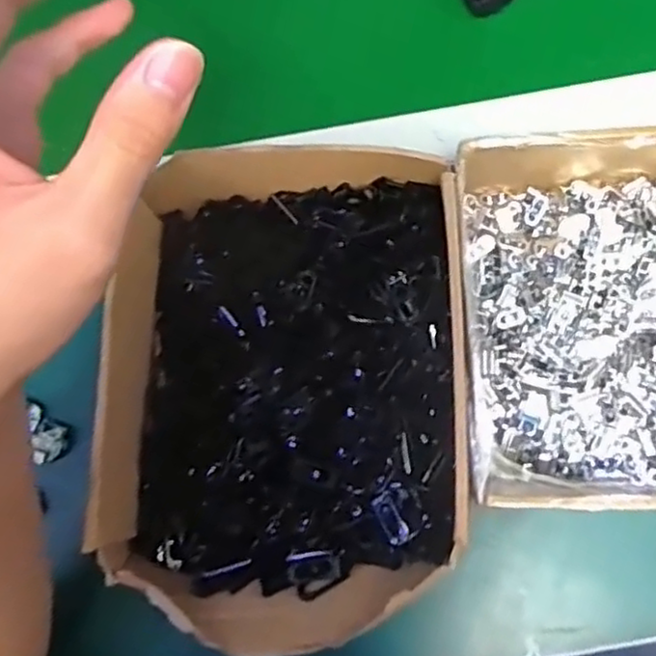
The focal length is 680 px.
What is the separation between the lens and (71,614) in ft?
1.46

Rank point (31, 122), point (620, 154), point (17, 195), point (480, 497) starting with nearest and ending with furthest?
point (17, 195) → point (31, 122) → point (480, 497) → point (620, 154)

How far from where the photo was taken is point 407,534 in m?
0.38

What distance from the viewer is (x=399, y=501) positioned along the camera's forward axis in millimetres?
385

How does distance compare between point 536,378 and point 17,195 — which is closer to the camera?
point 17,195

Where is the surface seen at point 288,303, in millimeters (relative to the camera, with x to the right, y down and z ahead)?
(-21, -17, 422)

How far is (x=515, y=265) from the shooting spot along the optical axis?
0.41 meters

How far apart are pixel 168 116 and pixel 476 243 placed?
0.27 meters

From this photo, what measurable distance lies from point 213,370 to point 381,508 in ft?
0.41

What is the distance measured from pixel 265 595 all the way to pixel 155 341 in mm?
164

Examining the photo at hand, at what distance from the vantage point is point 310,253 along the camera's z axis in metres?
0.42

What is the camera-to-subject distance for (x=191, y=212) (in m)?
0.45

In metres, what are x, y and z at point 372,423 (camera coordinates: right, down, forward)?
(0.028, 0.053, 0.393)

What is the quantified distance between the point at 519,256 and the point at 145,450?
0.25 metres

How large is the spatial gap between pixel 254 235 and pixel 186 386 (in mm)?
98

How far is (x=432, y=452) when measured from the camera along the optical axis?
38.5 cm

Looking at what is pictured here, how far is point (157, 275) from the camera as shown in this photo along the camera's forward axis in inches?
17.52

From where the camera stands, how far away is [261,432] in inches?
15.89

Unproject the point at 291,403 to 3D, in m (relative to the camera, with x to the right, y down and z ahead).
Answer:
(-0.018, 0.042, 0.409)

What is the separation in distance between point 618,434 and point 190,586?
0.25 metres

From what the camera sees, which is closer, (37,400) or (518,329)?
(518,329)

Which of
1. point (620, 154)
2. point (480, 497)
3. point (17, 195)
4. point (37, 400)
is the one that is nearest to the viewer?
point (17, 195)

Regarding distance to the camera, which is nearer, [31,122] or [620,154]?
[31,122]
